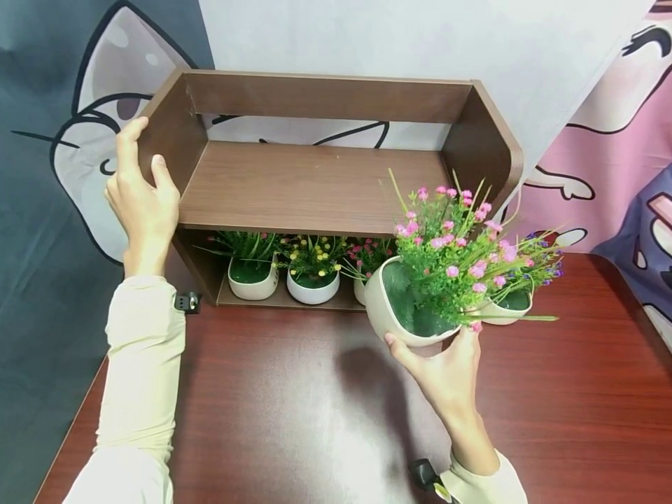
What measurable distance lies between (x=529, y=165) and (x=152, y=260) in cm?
57.9

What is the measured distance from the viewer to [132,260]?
1.078 feet

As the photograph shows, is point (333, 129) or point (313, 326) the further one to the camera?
point (313, 326)

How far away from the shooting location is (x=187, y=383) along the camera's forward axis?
524 millimetres

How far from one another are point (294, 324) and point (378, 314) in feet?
0.932

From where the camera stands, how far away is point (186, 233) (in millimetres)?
454

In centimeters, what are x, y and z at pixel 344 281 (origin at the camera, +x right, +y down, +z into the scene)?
(1.6, 6.2, 61.4)

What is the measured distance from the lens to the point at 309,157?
1.667ft

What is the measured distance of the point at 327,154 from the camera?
0.516m

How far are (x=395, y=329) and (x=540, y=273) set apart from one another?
320 mm

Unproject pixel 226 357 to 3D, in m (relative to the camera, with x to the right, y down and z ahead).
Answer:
(-0.189, 0.201, 0.553)

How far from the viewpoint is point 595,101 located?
465mm

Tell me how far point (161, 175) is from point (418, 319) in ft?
1.085

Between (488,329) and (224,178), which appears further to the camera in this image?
(488,329)

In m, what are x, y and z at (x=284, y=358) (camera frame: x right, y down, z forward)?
(-0.090, 0.204, 0.561)

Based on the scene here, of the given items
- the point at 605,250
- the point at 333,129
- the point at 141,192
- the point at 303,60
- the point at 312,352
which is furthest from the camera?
the point at 605,250

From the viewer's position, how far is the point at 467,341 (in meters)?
0.332

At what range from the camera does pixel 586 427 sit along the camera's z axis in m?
0.523

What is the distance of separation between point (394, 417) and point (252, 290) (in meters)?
0.329

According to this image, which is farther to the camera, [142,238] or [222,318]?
[222,318]

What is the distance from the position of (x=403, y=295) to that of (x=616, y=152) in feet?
1.533

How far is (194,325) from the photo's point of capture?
58.4 cm

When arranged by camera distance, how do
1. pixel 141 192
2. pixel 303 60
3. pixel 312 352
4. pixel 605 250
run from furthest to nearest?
pixel 605 250
pixel 312 352
pixel 303 60
pixel 141 192
